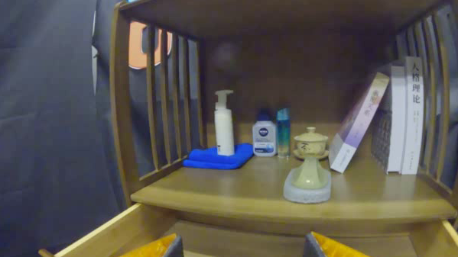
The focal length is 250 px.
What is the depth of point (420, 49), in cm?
37.2
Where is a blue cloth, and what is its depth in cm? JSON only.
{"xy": [203, 159], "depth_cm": 55.6}
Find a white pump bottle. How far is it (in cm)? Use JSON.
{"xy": [223, 114], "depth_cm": 59.4}
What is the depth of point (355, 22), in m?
0.447
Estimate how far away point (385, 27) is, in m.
0.453
